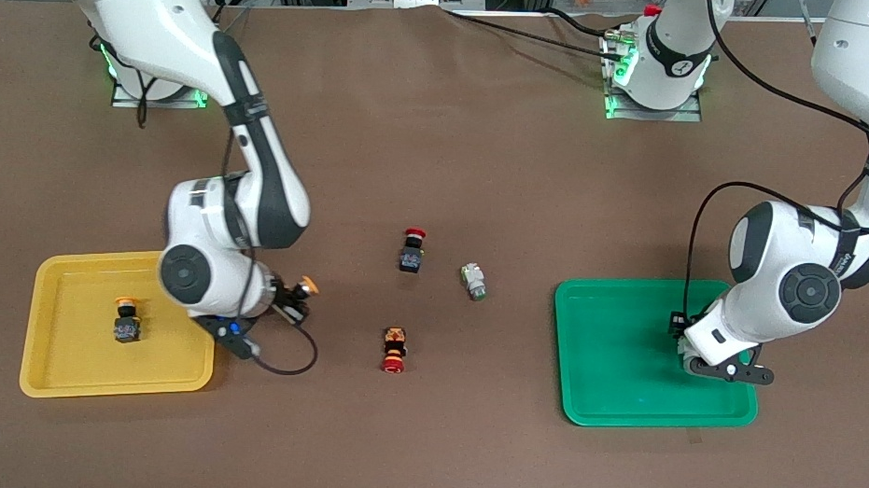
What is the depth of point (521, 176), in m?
1.20
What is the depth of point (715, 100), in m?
1.25
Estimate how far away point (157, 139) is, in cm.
122.8
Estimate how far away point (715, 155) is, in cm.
121.4
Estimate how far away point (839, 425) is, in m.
1.05
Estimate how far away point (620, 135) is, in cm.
122.4
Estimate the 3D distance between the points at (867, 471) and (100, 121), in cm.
155.7
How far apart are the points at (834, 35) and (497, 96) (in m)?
0.68
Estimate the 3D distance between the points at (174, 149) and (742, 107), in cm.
116.0
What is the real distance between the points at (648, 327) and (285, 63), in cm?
90.4
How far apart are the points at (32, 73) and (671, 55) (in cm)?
129.1
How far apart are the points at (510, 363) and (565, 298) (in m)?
0.16
